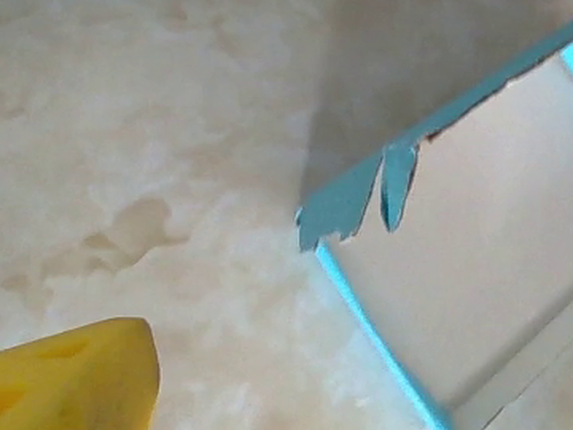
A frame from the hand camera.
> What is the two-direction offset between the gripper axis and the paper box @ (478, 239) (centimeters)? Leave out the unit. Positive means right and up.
(5.3, -13.8)
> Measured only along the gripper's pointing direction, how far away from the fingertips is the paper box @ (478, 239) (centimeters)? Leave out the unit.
21.6
